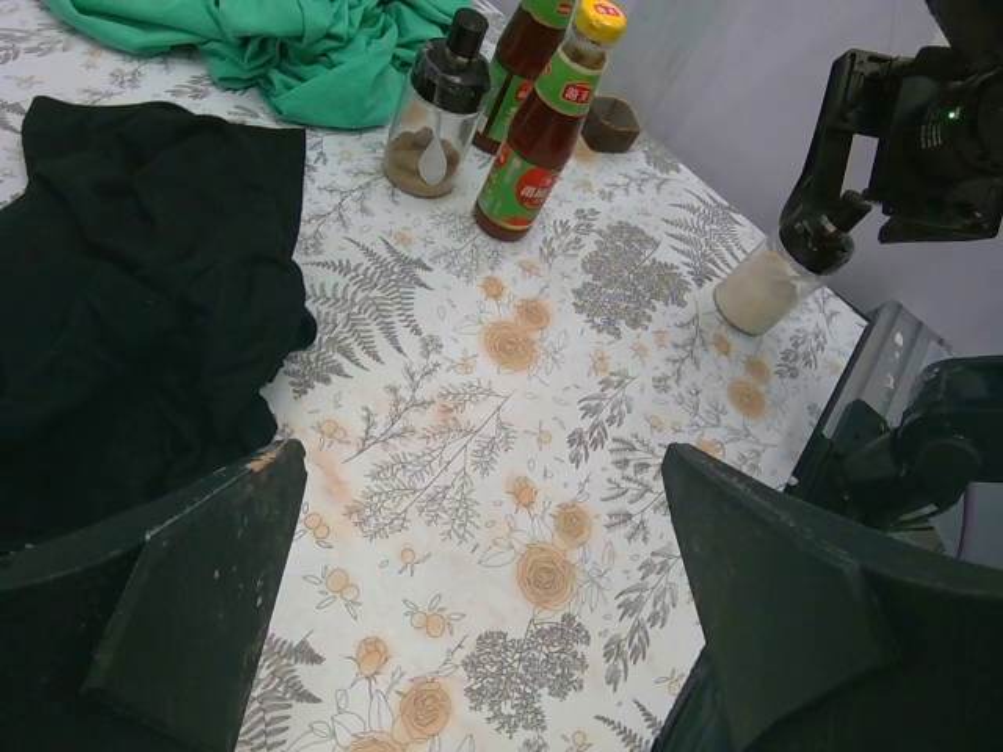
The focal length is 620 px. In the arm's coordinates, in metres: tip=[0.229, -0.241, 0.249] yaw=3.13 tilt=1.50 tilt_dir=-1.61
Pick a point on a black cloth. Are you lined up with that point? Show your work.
Black cloth: at (151, 281)
Where the gripper would land if it went straight down: (338, 647)
Gap right in the picture ≈ -0.131 m
Gap up in the picture ≈ 0.154 m
Picture right, in the arm's axes = (cos(yaw), sin(yaw)) = (cos(3.13), sin(3.13)) = (-1.000, 0.012)
Picture up, in the arm's axes = (-sin(yaw), cos(yaw)) = (-0.012, -1.000)
Move = gap right * picture right + gap up * picture up = -0.131 * (-1.000, 0.012) + 0.154 * (-0.012, -1.000) = (0.129, -0.156) m
Goal = tip + move = (0.229, -0.241) + (0.129, -0.156) = (0.358, -0.397) m
Distance to move = sqrt(0.129^2 + (-0.156)^2) = 0.202 m
Lined up (within 0.02 m)? 0.202 >= 0.02, so no
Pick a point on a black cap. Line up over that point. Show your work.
Black cap: at (467, 30)
Where the gripper would land if it went straight down: (338, 647)
Gap right in the picture ≈ 0.011 m
Gap up in the picture ≈ 0.365 m
Picture right, in the arm's axes = (cos(yaw), sin(yaw)) = (cos(3.13), sin(3.13)) = (-1.000, 0.012)
Picture up, in the arm's axes = (-sin(yaw), cos(yaw)) = (-0.012, -1.000)
Move = gap right * picture right + gap up * picture up = 0.011 * (-1.000, 0.012) + 0.365 * (-0.012, -1.000) = (-0.015, -0.365) m
Goal = tip + move = (0.229, -0.241) + (-0.015, -0.365) = (0.214, -0.606) m
Distance to move = sqrt((-0.015)^2 + (-0.365)^2) = 0.365 m
Already lined up (within 0.02 m)? 0.365 >= 0.02, so no
